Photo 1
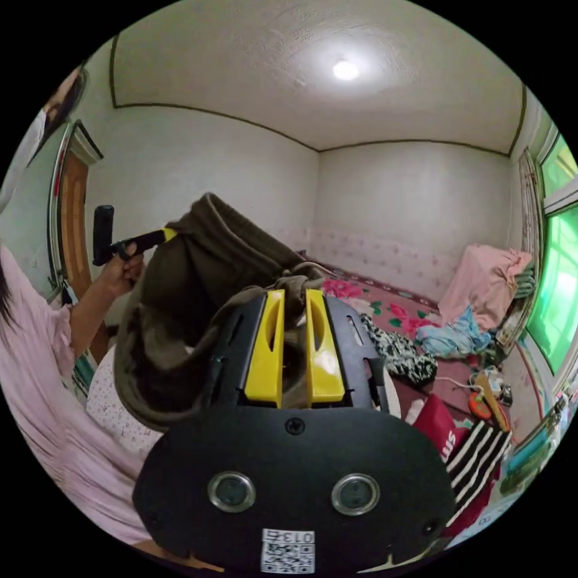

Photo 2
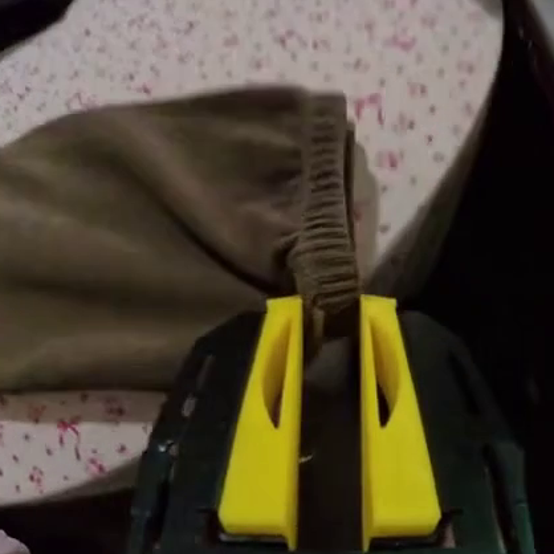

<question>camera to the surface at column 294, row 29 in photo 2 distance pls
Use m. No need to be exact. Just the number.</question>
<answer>0.3</answer>
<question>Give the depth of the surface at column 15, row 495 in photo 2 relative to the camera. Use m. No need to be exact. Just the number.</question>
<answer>0.2</answer>
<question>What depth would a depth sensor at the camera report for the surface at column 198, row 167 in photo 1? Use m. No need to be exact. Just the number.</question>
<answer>1.6</answer>
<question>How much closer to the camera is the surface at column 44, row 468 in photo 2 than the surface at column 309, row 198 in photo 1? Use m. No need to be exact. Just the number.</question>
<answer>2.5</answer>
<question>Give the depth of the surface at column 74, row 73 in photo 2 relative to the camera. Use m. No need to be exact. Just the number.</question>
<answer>0.4</answer>
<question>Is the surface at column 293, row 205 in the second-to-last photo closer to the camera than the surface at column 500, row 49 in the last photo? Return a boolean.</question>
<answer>false</answer>
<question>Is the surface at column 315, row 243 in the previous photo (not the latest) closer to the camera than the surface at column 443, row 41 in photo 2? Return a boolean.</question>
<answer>false</answer>
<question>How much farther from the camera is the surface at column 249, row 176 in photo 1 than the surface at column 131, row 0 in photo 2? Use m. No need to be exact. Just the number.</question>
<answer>1.6</answer>
